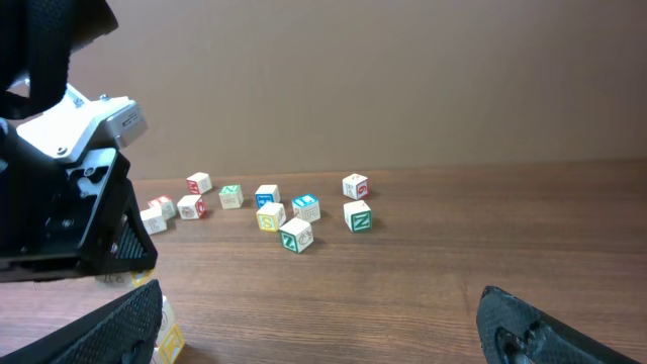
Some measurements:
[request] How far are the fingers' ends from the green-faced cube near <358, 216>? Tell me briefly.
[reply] My estimate: 35.3 centimeters.
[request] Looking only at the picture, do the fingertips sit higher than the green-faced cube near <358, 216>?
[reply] No.
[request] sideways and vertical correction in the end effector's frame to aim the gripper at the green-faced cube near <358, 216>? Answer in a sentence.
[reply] The sideways and vertical offset from the gripper's axis to the green-faced cube near <358, 216> is 4.9 centimeters right and 15.7 centimeters down.
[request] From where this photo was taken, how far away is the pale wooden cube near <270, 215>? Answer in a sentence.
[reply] The depth is 46.4 centimeters.
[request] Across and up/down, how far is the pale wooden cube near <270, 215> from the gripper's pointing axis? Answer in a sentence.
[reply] Aligning the claw with the pale wooden cube near <270, 215> in the gripper frame takes 7.3 centimeters left and 16.6 centimeters down.
